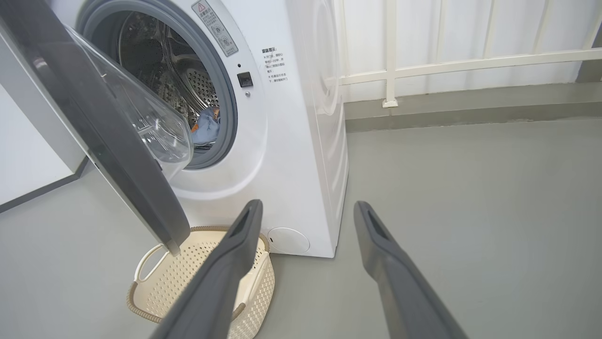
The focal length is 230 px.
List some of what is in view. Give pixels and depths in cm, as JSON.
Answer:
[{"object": "basket", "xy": [174, 278], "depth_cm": 55.7}, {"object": "white railing", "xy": [390, 70], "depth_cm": 98.0}]

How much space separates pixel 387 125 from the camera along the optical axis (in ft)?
3.363

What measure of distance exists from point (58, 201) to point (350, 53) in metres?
1.690

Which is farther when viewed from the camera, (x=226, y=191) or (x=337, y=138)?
(x=337, y=138)

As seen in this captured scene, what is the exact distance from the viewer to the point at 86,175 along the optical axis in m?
1.361

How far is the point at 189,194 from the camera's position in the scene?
54.9cm

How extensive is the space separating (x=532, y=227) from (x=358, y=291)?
1.432ft

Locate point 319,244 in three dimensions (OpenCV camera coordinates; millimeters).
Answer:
(42, 175, 526)

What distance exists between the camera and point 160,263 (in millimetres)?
530

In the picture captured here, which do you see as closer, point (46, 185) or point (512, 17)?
point (512, 17)

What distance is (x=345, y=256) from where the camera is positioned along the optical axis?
56.3 centimetres

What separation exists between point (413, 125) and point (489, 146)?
289 millimetres

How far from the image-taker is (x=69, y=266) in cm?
73.3

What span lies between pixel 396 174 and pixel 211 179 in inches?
23.08

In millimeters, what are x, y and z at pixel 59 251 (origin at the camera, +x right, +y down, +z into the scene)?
(-919, 314, 823)

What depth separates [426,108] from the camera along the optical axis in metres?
1.001

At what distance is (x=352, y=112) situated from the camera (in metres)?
1.093

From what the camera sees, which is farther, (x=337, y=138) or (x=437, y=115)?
(x=437, y=115)
